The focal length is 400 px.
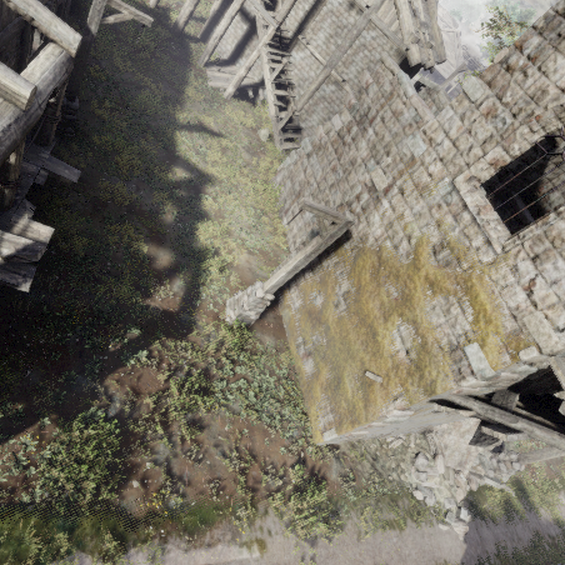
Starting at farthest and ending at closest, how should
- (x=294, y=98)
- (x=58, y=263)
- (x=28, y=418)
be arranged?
(x=294, y=98) > (x=58, y=263) > (x=28, y=418)

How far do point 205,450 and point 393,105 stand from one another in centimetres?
1165

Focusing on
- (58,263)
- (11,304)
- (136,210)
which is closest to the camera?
(11,304)

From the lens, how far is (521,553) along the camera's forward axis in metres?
13.5

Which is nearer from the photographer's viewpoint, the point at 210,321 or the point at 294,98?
the point at 210,321

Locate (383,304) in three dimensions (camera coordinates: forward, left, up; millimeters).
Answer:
(10434, -2560, -530)

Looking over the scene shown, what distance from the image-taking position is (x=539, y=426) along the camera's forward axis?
8.07 meters

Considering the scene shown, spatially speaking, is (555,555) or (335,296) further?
(555,555)

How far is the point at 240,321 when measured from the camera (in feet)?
38.9

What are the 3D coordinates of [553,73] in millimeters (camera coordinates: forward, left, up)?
(7973, -5367, 4184)

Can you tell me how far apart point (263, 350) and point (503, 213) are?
28.6 feet

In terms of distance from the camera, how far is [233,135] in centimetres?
1899

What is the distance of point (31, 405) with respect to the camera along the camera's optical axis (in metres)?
8.48

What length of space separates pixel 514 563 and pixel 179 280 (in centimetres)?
1352

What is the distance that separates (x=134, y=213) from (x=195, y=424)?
7.01 metres

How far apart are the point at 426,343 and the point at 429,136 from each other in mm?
5110

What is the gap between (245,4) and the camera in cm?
2077

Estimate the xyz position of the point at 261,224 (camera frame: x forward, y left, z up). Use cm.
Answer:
(1608, 86, 239)

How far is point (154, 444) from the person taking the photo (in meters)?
9.50

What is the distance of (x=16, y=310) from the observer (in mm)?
9232

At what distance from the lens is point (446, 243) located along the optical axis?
30.5 feet

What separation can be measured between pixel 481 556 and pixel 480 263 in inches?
374

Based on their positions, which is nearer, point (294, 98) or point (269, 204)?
point (269, 204)
